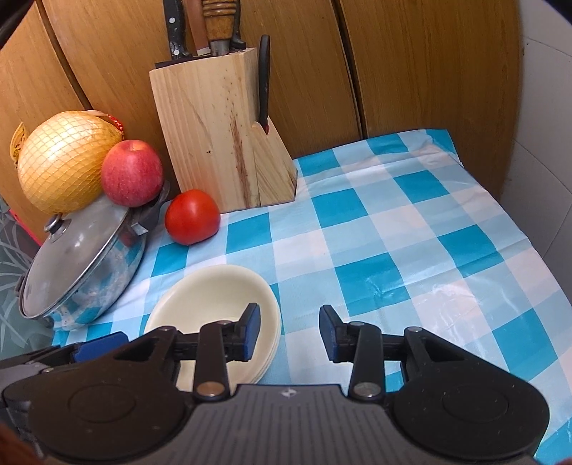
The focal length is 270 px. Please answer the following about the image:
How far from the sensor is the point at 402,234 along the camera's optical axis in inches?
10.11

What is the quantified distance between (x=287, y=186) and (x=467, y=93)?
1.191ft

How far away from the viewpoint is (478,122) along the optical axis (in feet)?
1.195

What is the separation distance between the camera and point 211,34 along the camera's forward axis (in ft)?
0.607

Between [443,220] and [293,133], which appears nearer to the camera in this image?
[443,220]

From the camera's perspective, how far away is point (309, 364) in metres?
0.196

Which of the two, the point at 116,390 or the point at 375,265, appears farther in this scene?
the point at 375,265

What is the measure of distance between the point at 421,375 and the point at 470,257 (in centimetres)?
21.3

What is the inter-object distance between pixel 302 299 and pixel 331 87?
11.61 inches

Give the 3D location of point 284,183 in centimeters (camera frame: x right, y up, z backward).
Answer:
(-0.5, 8.1, -32.2)

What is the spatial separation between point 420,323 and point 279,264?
14.9 cm

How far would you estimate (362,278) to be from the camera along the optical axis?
236 mm

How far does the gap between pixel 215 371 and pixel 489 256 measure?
261 millimetres

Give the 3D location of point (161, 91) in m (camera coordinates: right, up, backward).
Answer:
(-0.140, 0.174, -0.231)

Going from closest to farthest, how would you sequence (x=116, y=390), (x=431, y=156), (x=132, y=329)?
(x=116, y=390) < (x=132, y=329) < (x=431, y=156)

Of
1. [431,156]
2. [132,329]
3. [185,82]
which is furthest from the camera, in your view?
[431,156]

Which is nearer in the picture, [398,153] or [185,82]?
[185,82]

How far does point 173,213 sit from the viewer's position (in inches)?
11.75

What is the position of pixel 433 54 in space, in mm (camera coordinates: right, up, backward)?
(220, 295, -278)

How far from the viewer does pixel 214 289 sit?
19.7 centimetres

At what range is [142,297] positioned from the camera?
0.295 meters

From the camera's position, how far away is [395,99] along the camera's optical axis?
339 millimetres

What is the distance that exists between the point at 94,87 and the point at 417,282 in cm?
47.6
